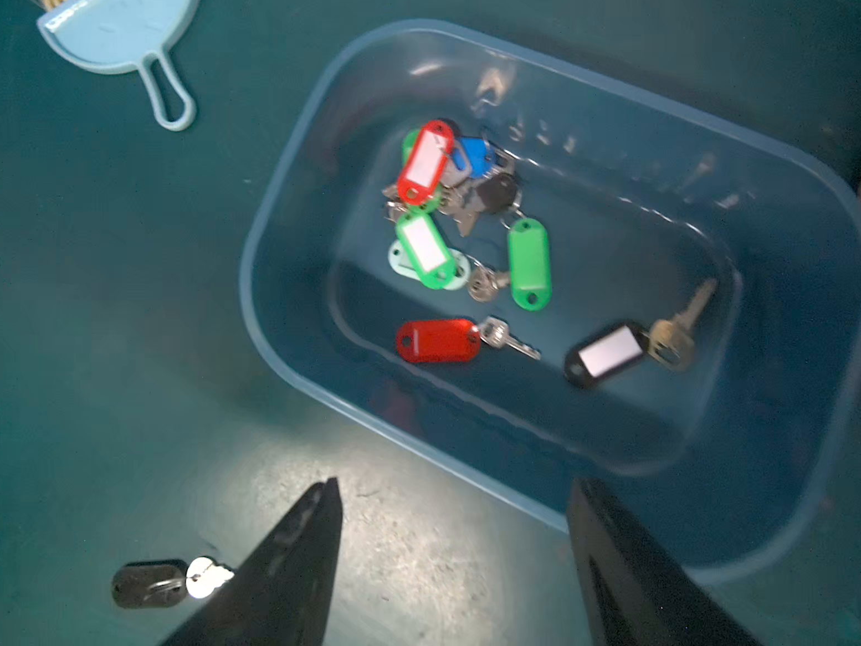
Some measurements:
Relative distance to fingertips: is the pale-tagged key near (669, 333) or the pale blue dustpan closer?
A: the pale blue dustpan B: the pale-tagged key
B
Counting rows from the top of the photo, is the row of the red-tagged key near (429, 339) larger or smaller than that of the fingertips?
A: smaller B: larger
A
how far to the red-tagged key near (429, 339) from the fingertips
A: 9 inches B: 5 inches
B
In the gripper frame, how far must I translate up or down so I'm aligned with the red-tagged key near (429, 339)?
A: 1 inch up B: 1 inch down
B
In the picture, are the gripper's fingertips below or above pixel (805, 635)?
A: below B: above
B
